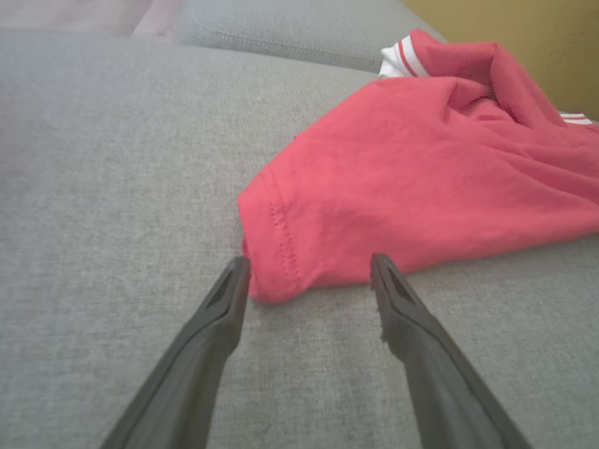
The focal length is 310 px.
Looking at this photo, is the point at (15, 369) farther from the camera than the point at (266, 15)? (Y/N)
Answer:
N
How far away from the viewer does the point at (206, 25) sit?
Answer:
45.5 cm
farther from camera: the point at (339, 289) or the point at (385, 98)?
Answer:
The point at (385, 98)
